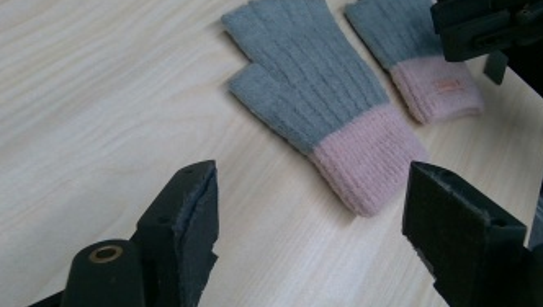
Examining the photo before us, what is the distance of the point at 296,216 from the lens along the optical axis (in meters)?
0.20

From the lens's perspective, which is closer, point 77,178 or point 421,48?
point 77,178

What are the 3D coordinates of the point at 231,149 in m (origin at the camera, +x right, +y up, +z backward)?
(-0.023, 0.002, -0.204)

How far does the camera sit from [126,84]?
198 mm

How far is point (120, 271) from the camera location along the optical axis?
0.06 metres

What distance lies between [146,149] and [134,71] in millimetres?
48

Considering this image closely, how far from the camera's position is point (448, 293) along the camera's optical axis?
3.11 inches

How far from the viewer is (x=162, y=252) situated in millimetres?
71

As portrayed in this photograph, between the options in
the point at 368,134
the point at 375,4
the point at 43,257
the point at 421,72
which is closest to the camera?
the point at 43,257

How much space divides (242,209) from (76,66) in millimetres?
117

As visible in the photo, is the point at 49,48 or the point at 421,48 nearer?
the point at 49,48

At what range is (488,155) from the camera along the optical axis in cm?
28.3

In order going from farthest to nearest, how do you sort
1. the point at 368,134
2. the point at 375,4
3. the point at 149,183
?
the point at 375,4 → the point at 368,134 → the point at 149,183

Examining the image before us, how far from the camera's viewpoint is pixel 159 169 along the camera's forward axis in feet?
0.61

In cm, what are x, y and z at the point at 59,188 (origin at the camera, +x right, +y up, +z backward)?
(-9.8, -1.6, -16.6)

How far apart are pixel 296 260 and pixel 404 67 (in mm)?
167

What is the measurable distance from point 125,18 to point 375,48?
0.18 metres

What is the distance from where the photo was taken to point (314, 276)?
0.19 meters

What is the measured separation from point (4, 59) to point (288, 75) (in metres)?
0.15

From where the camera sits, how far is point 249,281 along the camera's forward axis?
0.586ft

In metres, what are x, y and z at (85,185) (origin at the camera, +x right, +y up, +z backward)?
(-0.088, -0.015, -0.170)

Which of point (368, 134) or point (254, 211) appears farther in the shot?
point (368, 134)

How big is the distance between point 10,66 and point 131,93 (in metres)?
0.06
